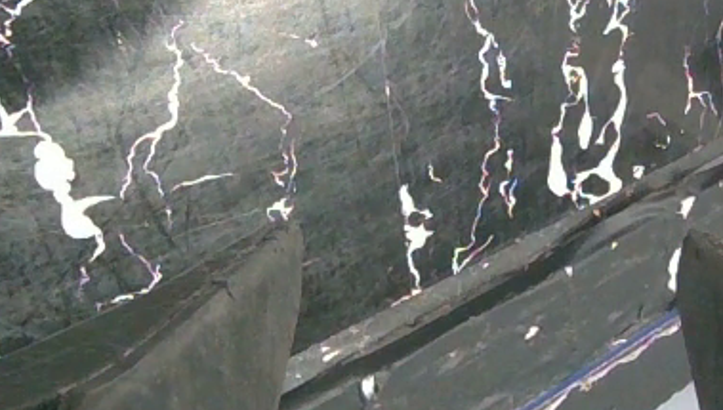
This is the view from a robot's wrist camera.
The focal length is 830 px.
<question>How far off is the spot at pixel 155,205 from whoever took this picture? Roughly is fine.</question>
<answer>23 centimetres</answer>
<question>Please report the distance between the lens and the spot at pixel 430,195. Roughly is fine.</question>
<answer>28 centimetres</answer>
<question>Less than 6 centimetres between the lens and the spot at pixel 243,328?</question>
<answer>No</answer>
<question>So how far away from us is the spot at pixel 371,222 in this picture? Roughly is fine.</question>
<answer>27 centimetres</answer>
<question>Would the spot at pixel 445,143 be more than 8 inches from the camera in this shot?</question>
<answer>Yes</answer>
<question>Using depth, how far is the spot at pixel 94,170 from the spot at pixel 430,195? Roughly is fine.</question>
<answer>11 centimetres</answer>
